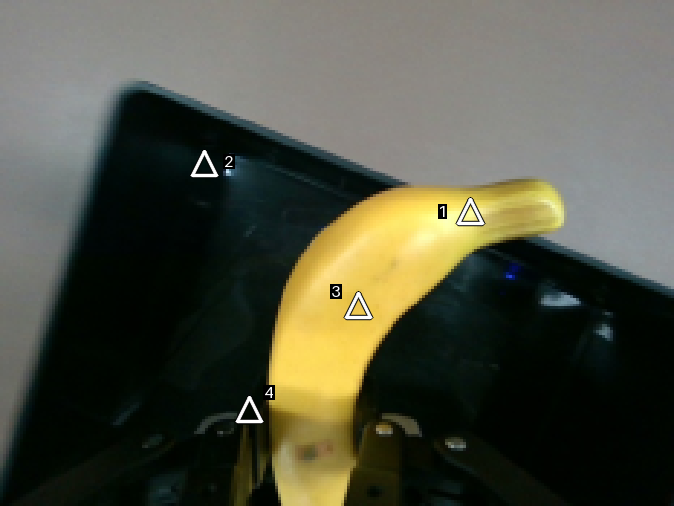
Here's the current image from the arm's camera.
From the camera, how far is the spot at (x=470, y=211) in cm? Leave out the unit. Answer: 12.1
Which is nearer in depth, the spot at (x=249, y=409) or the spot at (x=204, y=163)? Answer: spot at (x=249, y=409)
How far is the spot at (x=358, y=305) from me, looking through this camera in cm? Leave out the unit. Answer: 12.3
